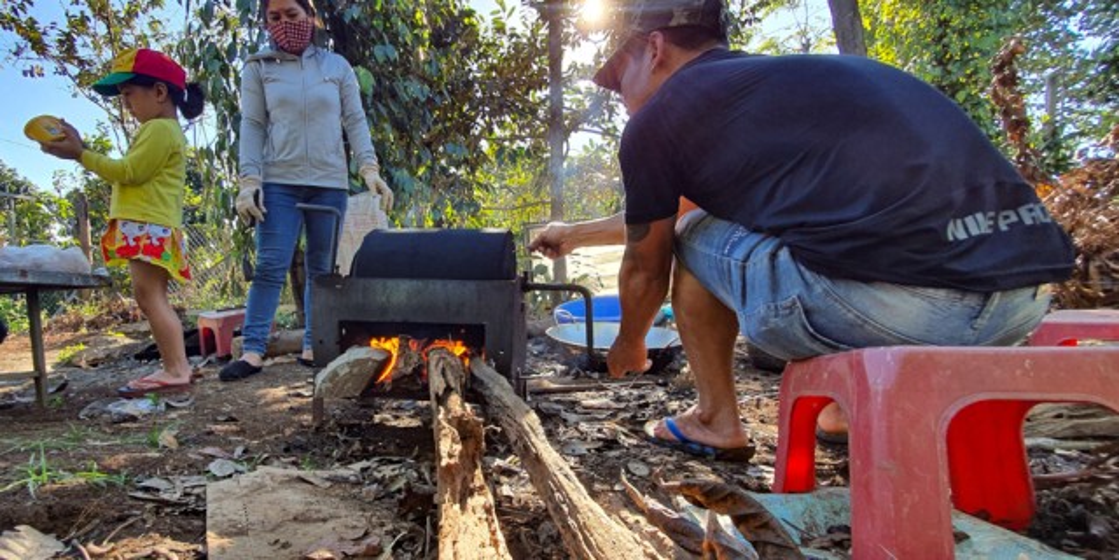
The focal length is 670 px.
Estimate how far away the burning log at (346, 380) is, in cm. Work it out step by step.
Edges: (312, 408), (389, 353)
Real span ≈ 34.6 cm
Span in the image = sqrt((389 - 312)^2 + (408 - 353)^2) = 95 px
Depth = focal length * real span / span in the image = 670 * 34.6 / 95 = 244.0 cm
